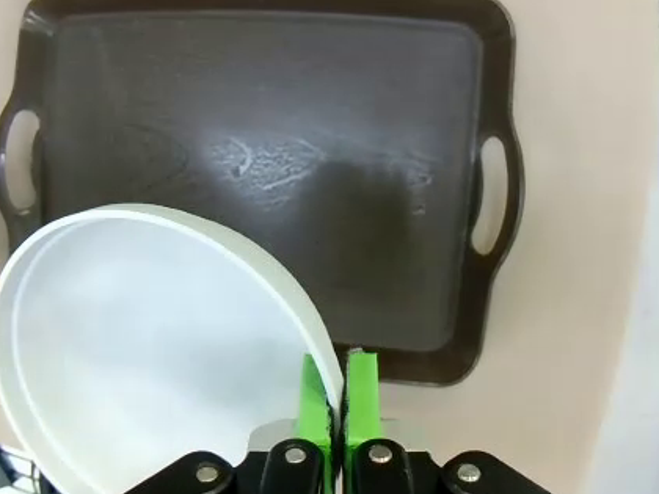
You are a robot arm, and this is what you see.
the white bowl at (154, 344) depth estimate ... 18.2 centimetres.
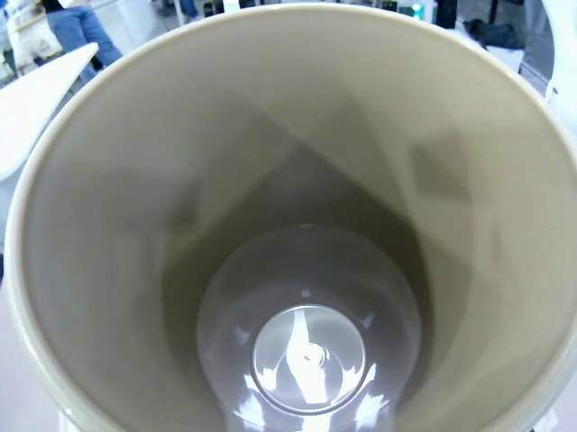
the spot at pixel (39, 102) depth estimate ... 62.9 centimetres.
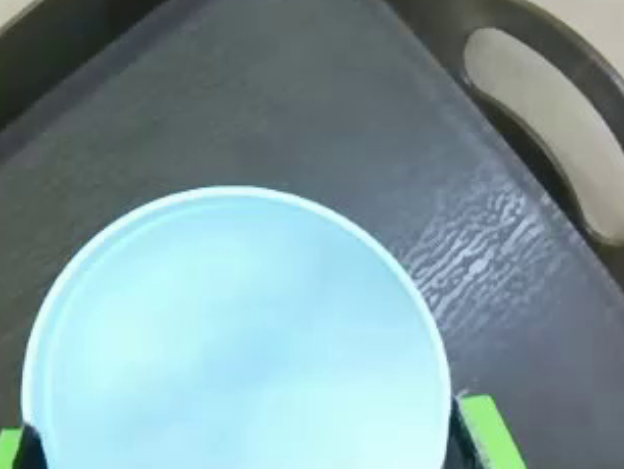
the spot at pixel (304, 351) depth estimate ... 17.8 centimetres.
